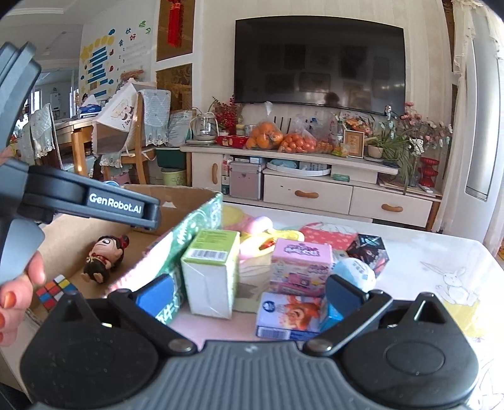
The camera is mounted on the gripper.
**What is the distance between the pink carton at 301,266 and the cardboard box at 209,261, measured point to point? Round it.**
Straight line: 4 inches.

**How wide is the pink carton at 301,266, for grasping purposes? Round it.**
Probably around 3 inches.

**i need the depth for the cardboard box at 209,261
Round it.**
I'd estimate 9 inches.

